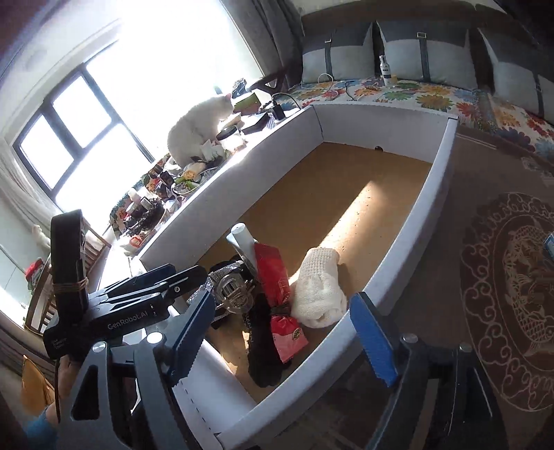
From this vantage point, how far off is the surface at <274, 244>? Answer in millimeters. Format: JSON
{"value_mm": 318}
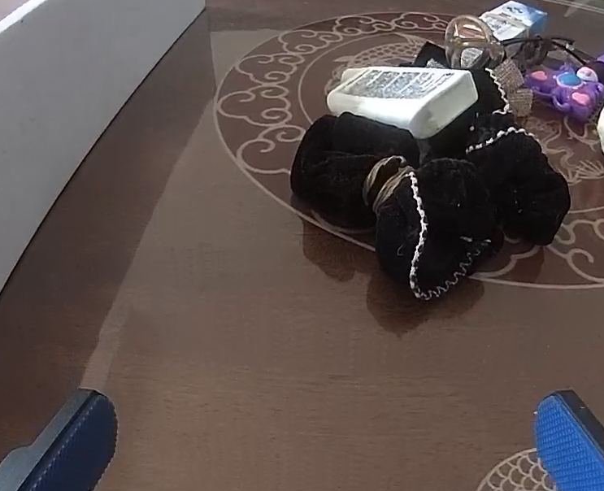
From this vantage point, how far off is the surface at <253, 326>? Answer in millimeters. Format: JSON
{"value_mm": 197}
